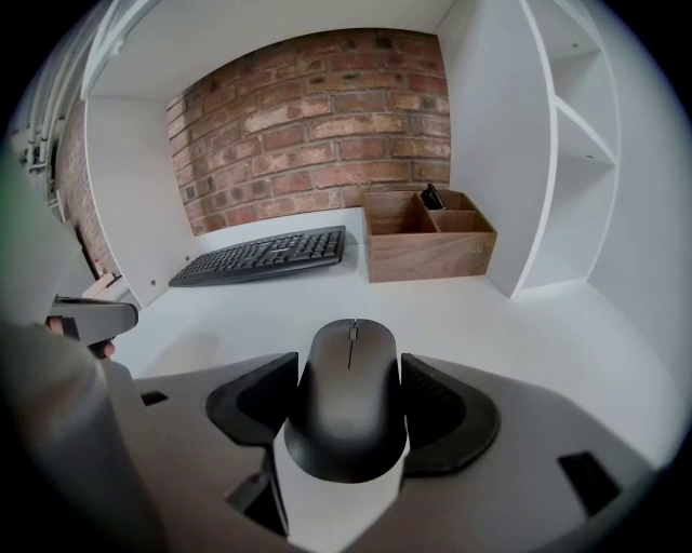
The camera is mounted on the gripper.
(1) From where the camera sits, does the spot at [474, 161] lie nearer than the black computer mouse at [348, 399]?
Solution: Nope
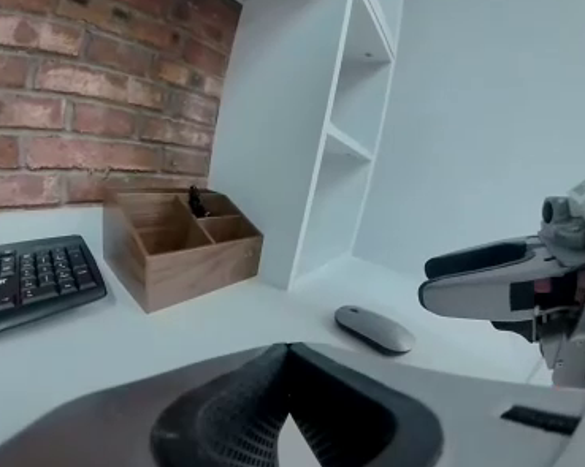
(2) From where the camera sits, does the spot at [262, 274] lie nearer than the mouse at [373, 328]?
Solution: Nope
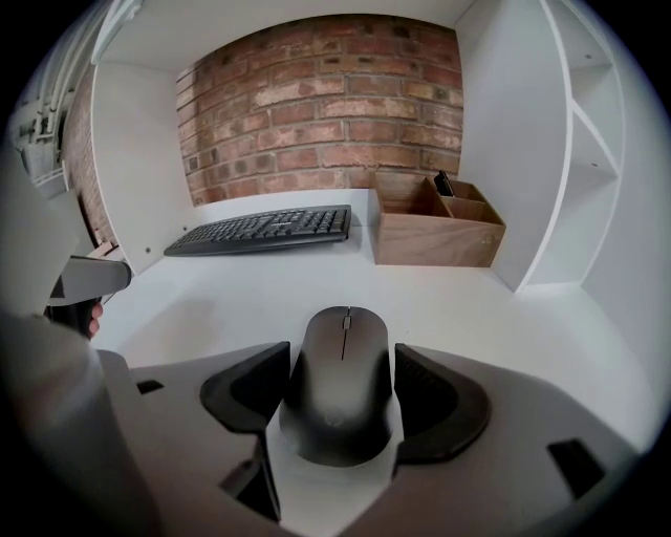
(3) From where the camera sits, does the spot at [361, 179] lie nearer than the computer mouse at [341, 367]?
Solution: Nope
